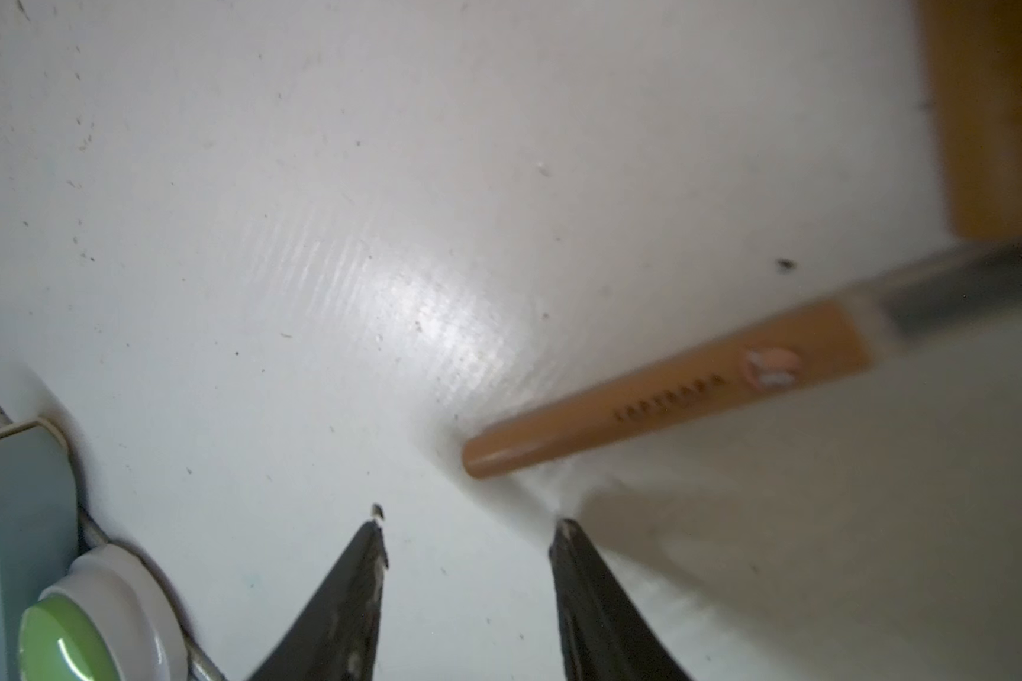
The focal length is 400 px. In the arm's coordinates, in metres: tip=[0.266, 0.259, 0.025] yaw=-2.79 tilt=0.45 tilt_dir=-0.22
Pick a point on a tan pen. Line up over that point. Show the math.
Tan pen: pixel (653, 397)
Spot straight below the gripper: (486, 497)
Offset right in the image ≈ 0.038 m
Offset up in the image ≈ 0.037 m
Image right, in the arm's axes = (cos(yaw), sin(yaw)) = (cos(-2.79), sin(-2.79)) = (-0.939, -0.344)
Image up, in the arm's axes = (-sin(yaw), cos(yaw)) = (0.344, -0.939)
Move = offset right * image right + offset up * image up = 0.038 * (-0.939, -0.344) + 0.037 * (0.344, -0.939) = (-0.023, -0.048) m
New position = tip + move = (0.266, 0.259) + (-0.023, -0.048) = (0.243, 0.211) m
Length of the move = sqrt((-0.023)^2 + (-0.048)^2) = 0.053 m
Lined up before the move (within 0.02 m)? 0.053 >= 0.02, so no
